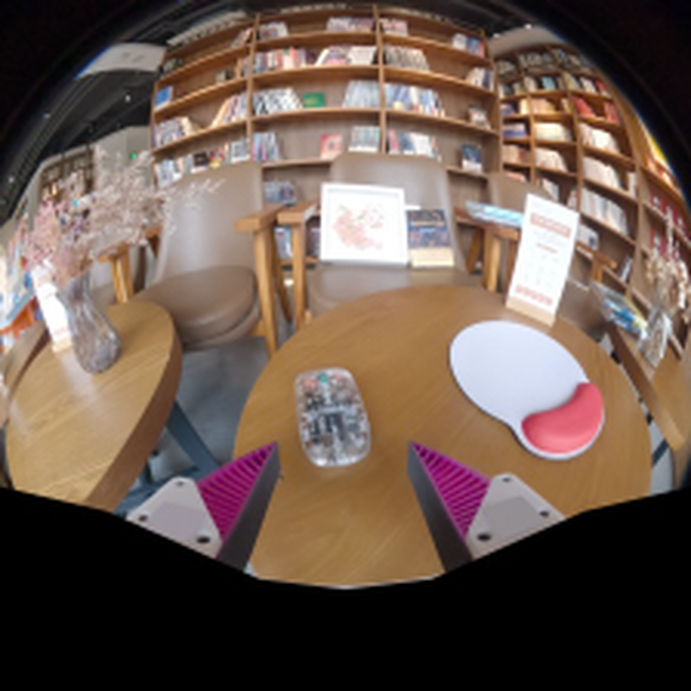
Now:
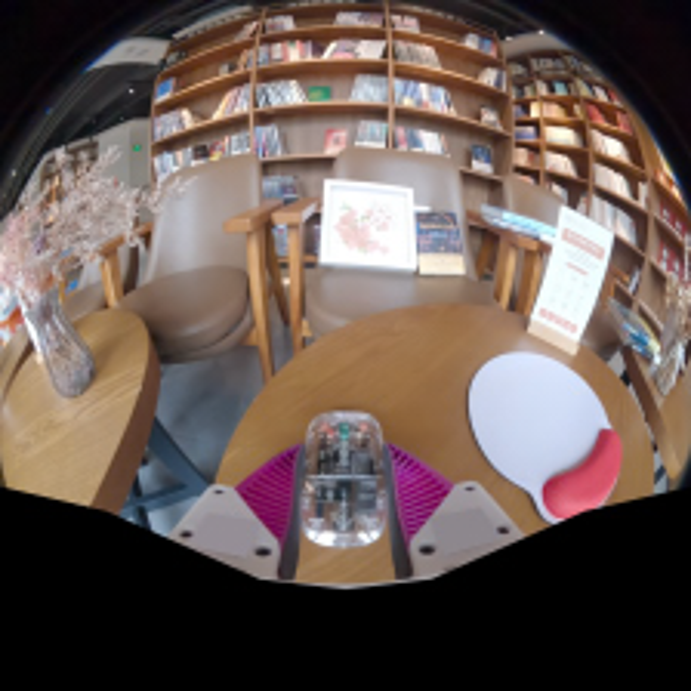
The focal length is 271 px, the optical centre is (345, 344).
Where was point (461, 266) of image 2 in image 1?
[450, 259]
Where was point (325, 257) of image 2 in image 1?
[325, 254]
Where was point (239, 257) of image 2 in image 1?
[245, 257]
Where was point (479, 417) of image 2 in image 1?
[459, 366]
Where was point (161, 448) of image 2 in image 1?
[179, 430]
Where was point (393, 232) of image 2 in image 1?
[386, 230]
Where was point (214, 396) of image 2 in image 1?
[222, 389]
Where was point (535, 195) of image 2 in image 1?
[519, 190]
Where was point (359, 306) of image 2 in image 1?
[357, 295]
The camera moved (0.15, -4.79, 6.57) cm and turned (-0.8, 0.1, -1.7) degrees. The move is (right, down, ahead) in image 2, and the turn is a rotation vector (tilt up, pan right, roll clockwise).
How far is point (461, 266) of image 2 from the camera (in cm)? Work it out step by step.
Match in image 1: (450, 259)
Lens distortion: too large to triangulate
Depth by eye ≈ 77.9 cm
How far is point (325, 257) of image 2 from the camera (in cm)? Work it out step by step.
Match in image 1: (325, 254)
Lens distortion: small
Without the rotation = (325, 254) rotated by (0.8, -0.1, 1.7) degrees = (327, 249)
Parallax in y = 249 − 257 = -8 px, too small to triangulate
Depth by eye ≈ 76.9 cm
